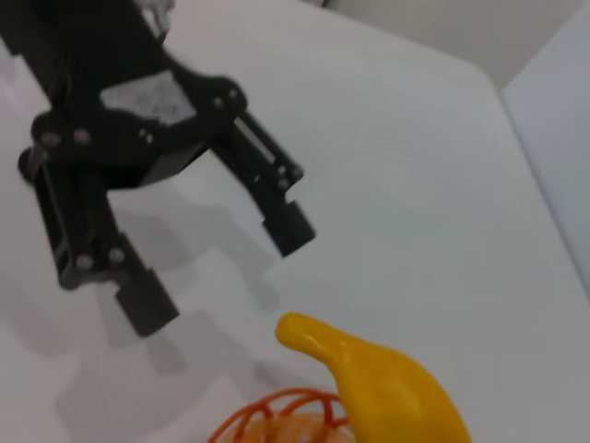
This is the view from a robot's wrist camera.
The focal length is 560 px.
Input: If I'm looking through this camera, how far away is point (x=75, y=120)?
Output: Its depth is about 0.170 meters.
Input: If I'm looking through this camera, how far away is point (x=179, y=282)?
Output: Its depth is about 0.305 meters.
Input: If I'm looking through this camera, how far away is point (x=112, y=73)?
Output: Its depth is about 0.181 meters.
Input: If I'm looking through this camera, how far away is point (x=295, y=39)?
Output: Its depth is about 0.496 meters.
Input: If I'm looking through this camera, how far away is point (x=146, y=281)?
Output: Its depth is about 0.170 meters.
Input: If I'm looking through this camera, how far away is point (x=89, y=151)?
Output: Its depth is about 0.169 meters.
